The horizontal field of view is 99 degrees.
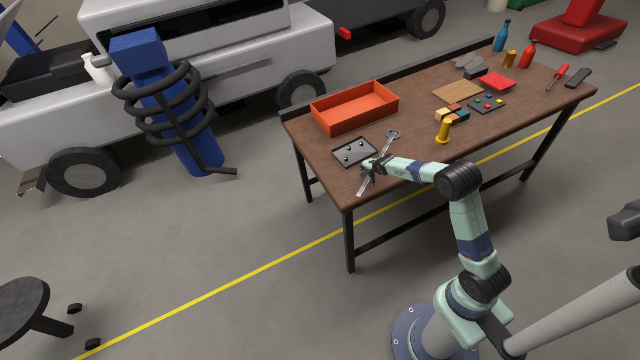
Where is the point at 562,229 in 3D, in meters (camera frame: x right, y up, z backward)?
(1.782, -0.364, -2.040)

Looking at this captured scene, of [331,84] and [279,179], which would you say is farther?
[331,84]

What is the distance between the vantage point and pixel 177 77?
2.06 m

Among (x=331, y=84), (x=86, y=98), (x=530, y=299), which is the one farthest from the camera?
(x=331, y=84)

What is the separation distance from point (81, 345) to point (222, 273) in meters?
0.99

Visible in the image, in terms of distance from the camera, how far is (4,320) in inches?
59.42

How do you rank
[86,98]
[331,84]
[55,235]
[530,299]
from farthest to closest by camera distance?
[331,84]
[55,235]
[86,98]
[530,299]

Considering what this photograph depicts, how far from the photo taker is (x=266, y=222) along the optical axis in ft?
7.79

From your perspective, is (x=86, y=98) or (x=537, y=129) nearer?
(x=86, y=98)

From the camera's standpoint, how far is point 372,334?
5.670ft

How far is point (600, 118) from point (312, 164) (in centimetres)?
311.9

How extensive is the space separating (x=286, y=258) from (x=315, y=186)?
0.74 metres

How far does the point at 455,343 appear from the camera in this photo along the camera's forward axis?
1212 mm

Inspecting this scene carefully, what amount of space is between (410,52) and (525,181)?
2.60 m

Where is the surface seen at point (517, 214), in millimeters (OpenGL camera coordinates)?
(1537, -269, -2160)

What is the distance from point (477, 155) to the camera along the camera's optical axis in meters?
2.61

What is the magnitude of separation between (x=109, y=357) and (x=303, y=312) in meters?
1.29

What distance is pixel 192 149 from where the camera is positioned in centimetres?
242.8

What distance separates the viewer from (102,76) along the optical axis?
7.645ft

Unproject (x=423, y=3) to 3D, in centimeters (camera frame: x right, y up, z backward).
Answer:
(147.4, 251.3, -395.2)

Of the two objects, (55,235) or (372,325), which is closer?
(372,325)

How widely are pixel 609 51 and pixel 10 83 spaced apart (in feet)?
20.95

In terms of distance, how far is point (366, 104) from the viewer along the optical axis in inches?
71.98
